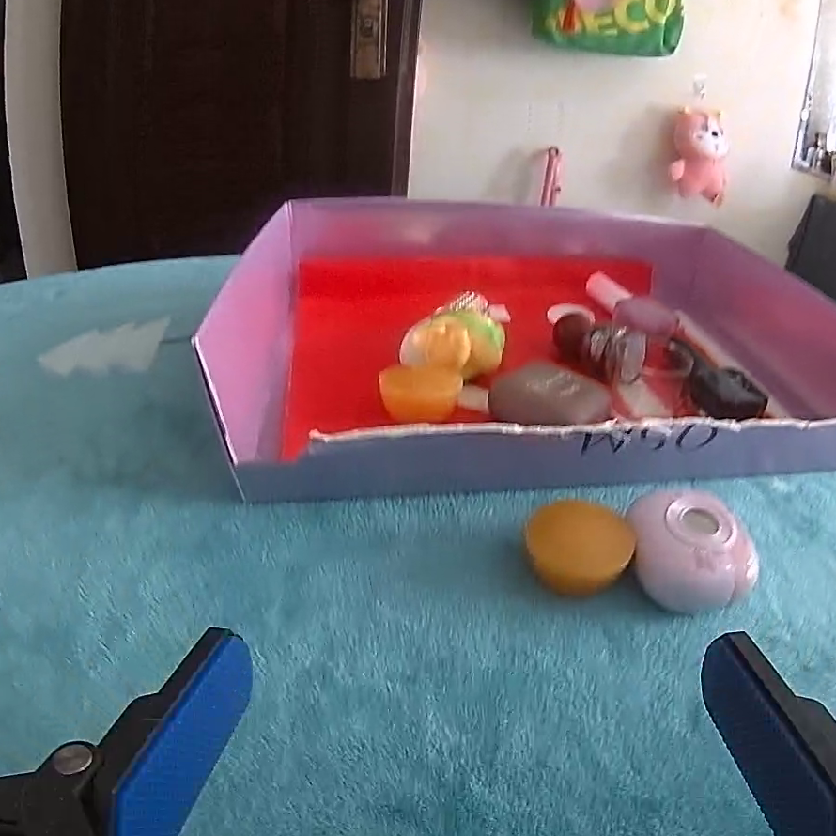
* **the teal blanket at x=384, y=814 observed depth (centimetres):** 12.6
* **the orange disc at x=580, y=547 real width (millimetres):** 38
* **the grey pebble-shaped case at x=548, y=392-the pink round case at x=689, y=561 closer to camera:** pink round case
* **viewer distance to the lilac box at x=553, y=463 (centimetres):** 21.5
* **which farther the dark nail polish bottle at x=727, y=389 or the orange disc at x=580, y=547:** dark nail polish bottle
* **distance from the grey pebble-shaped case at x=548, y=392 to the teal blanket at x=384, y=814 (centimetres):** 18.5
